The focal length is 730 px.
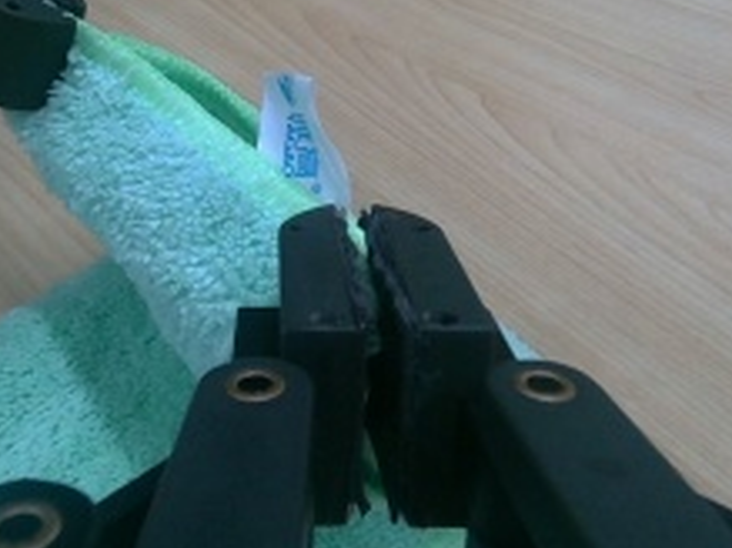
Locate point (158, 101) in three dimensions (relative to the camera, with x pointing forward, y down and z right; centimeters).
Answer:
(12.0, -3.0, -3.6)

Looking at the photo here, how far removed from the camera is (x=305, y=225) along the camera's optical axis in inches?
3.77

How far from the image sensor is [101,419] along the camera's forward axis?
0.535ft

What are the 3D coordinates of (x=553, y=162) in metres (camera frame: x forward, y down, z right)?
(0.239, -0.036, 0.059)

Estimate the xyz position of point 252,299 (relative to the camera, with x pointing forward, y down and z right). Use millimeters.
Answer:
(94, 3, -15)

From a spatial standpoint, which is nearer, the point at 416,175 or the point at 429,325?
the point at 429,325

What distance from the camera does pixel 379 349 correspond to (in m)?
0.088

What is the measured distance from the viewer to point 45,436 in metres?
0.161

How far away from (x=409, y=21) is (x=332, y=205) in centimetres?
21.7

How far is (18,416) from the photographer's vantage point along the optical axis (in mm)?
163

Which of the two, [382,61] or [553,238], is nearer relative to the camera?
[553,238]

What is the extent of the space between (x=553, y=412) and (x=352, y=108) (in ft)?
0.674

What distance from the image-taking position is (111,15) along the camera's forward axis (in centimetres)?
31.3

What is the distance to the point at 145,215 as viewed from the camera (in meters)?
0.106

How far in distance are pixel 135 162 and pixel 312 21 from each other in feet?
0.686

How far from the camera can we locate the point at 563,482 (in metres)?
0.061

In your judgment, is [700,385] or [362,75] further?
[362,75]

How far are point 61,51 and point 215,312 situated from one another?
3.06 inches

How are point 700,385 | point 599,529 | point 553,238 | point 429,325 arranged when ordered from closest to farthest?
point 599,529 < point 429,325 < point 700,385 < point 553,238

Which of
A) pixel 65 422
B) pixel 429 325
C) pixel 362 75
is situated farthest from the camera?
pixel 362 75

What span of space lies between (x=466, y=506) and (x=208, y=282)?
0.138ft

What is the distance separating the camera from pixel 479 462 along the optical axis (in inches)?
3.01
